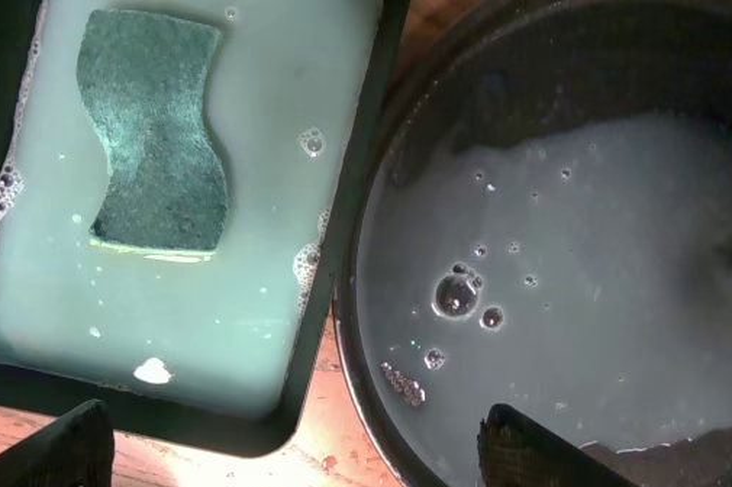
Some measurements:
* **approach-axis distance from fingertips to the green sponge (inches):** 8
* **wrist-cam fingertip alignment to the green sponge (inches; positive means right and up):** -3, +3
